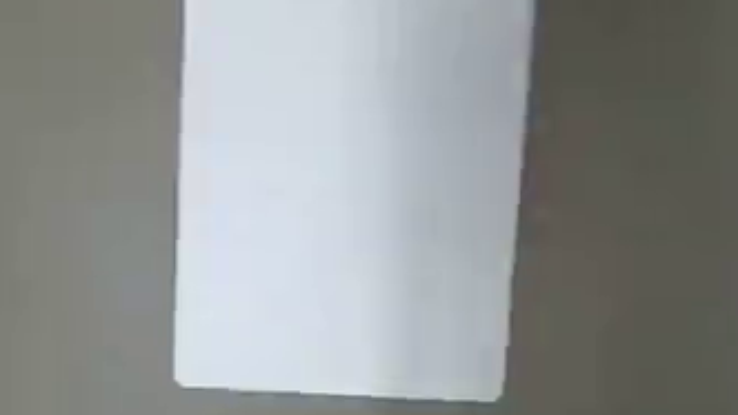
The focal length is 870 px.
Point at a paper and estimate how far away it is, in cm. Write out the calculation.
Position in the image: (352, 100)
Endpoints: (182, 150), (521, 170)
Size in pixels = √((521 − 182)² + (170 − 150)²) = 340 px
Actual size ≈ 22.1 cm
Distance = focal length × actual size ÷ size in pixels = 870 × 22.1 ÷ 340 = 56.5 cm
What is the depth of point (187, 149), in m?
0.559
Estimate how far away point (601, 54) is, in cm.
55.4
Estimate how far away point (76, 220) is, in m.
0.564
